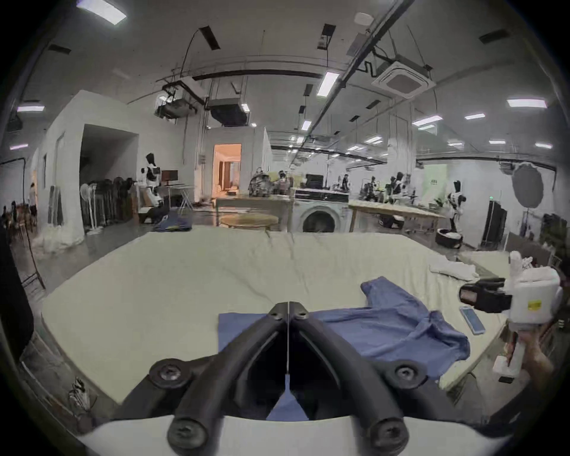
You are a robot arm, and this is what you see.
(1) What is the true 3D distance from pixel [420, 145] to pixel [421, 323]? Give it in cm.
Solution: Roughly 822.0 cm.
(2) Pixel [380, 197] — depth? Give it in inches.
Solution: Roughly 245.0 in.
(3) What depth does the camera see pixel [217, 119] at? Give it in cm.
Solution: Roughly 492.6 cm.
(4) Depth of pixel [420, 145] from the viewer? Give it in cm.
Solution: Roughly 515.6 cm.
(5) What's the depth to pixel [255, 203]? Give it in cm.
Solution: Roughly 177.5 cm.
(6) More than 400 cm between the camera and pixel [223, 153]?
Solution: Yes.
